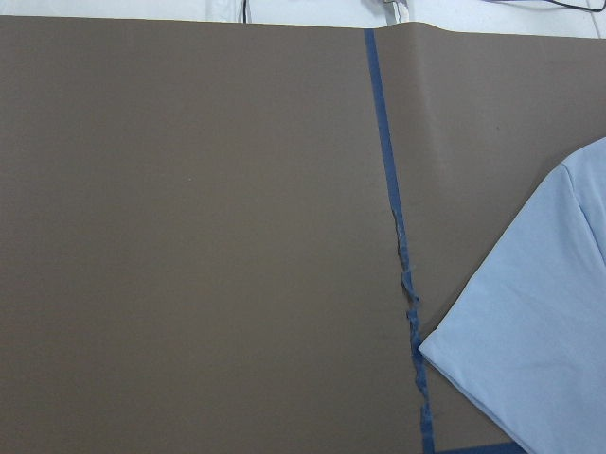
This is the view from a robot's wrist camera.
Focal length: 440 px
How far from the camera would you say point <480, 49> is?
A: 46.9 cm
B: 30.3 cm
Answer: A
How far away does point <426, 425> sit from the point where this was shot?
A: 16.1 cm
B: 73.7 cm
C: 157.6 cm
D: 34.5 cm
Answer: D
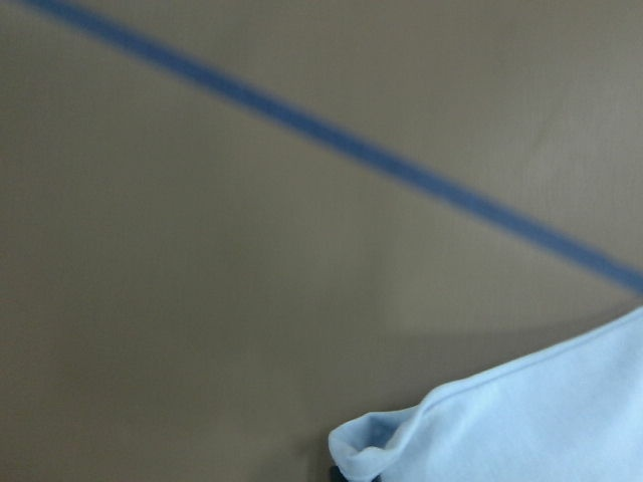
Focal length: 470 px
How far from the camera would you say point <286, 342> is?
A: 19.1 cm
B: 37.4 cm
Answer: A
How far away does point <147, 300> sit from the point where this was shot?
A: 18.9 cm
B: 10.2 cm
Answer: A
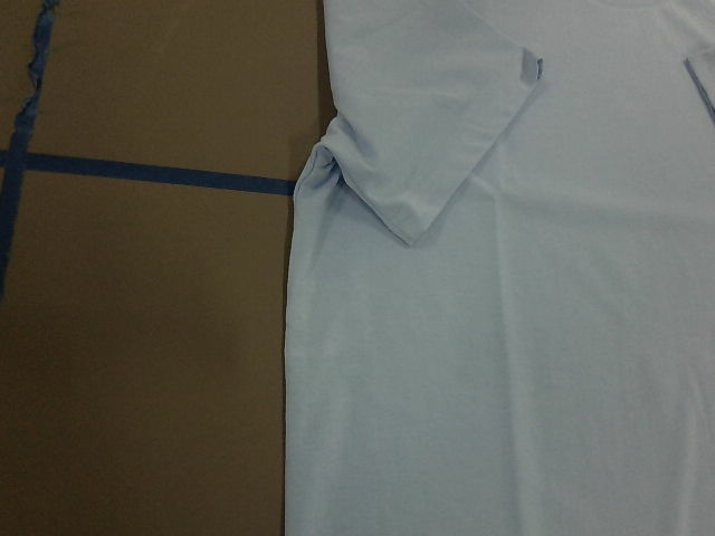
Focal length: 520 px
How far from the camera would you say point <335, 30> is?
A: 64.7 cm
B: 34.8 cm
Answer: B
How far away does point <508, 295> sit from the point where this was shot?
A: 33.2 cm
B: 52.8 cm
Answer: A
